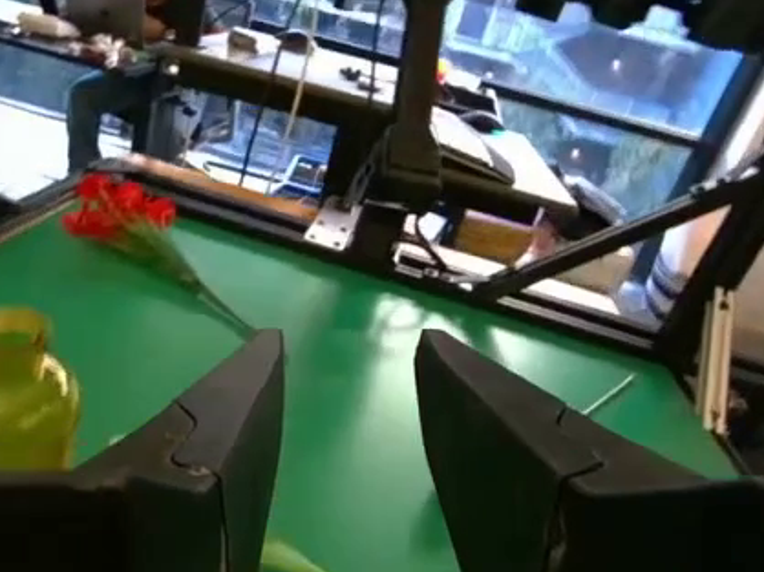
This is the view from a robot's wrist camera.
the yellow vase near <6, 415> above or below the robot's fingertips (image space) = below
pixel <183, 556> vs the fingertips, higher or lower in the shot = lower
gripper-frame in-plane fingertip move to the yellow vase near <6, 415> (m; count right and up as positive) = -0.140, -0.101
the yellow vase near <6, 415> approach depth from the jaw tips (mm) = 124
